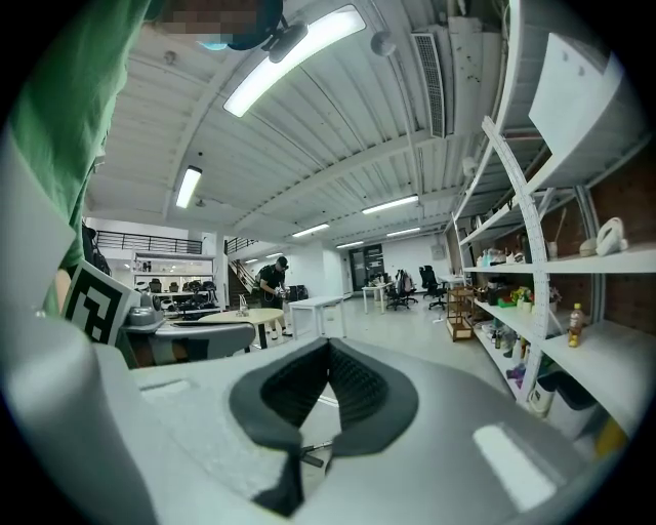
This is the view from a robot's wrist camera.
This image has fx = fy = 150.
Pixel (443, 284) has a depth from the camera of 3.72 m.
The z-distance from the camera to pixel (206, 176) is 1.98 m.
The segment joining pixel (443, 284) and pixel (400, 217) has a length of 2.48 m.
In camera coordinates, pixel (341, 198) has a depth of 3.40 m.
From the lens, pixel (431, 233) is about 4.90 m away.
